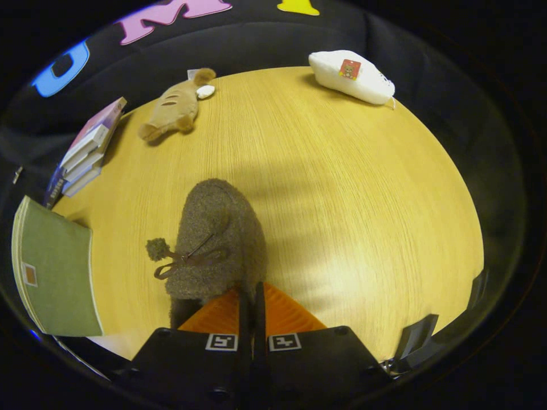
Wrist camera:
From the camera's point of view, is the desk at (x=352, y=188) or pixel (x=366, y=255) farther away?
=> The desk at (x=352, y=188) is deeper.
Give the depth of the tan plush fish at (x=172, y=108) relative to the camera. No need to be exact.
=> About 270 mm from the camera.
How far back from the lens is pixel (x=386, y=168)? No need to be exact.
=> It's roughly 236 mm from the lens.
